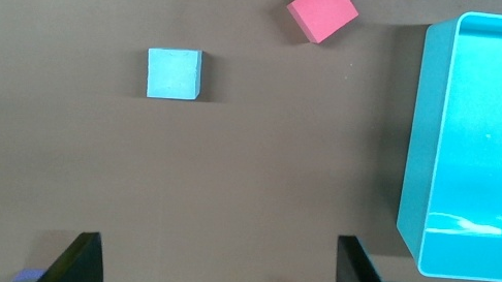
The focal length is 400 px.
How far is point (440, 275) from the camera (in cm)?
48.3
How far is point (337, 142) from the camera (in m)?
0.56
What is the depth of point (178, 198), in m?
0.58
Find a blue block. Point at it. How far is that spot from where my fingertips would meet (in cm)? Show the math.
Where the fingertips would meet: at (223, 244), depth ~ 16.4 cm
Blue block: at (175, 68), depth ~ 49.2 cm
Forward = object depth - fingertip depth = 49.2 - 16.4 = 32.8 cm
Right of the fingertips ~ -8.1 cm
Down from the fingertips ~ -9.7 cm
Distance = sqrt(forward**2 + right**2 + down**2) = sqrt(32.8**2 + (-8.1)**2 + (-9.7)**2) = 35.2 cm
